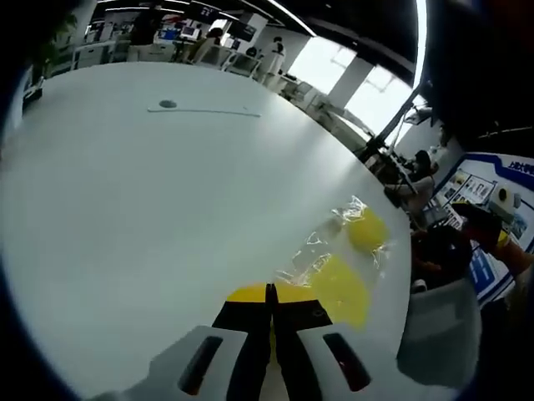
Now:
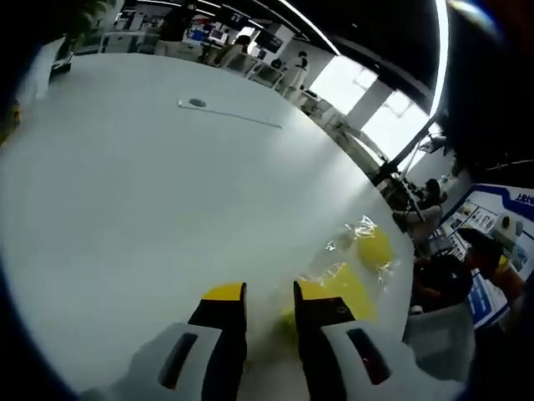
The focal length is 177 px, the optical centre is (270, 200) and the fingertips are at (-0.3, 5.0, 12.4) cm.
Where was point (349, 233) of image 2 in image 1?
[337, 219]
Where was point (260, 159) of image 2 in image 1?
[239, 152]
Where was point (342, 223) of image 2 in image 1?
[330, 208]
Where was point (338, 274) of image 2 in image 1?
[324, 268]
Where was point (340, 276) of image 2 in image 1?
[326, 269]
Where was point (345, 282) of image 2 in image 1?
[332, 276]
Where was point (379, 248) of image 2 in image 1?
[370, 231]
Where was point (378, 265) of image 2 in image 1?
[372, 248]
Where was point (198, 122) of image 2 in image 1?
[175, 123]
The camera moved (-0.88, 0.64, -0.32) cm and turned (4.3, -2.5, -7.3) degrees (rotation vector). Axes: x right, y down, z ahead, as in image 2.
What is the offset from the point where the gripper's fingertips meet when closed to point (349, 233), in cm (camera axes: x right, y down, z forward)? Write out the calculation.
Match in image 1: (337, 219)
Lens distortion: small
Without the rotation = (337, 219) rotated by (-4.3, 2.5, 7.3) degrees = (343, 242)
Shift in y = 242 − 233 = 9 px, too small to triangulate
Estimated depth ≈ 29.2 cm
Right of the camera ≈ 14.2 cm
Down from the camera ≈ 6.0 cm
From the fingertips = (right, down, depth) − fingertips = (14.2, 6.0, 29.2) − (-0.3, 5.0, 12.4) = (14.5, 1.0, 16.8) cm
If I closed now, would that point be between the fingertips? no
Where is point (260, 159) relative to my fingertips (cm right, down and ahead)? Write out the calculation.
Match in image 1: (239, 152)
Lens distortion: small
Without the rotation = (239, 152) rotated by (-4.3, 2.5, 7.3) degrees = (253, 163)
Shift in x = 253 − 260 = -7 px, too small to triangulate
Estimated depth ≈ 29.0 cm
Right of the camera ≈ -1.6 cm
Down from the camera ≈ -6.9 cm
From the fingertips = (right, down, depth) − fingertips = (-1.6, -6.9, 29.0) − (-0.3, 5.0, 12.4) = (-1.3, -11.9, 16.6) cm
If I closed now, would that point be between the fingertips? no
